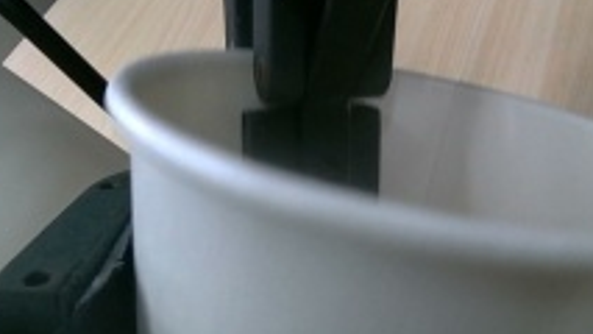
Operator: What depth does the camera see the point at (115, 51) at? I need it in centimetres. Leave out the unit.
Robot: 43
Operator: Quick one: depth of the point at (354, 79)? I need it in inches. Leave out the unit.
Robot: 3
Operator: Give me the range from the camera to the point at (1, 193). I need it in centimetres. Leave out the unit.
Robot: 15
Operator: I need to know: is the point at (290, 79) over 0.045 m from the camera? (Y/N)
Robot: Y
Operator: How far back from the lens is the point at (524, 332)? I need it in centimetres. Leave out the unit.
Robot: 5
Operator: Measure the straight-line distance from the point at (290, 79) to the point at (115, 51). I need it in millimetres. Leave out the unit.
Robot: 373
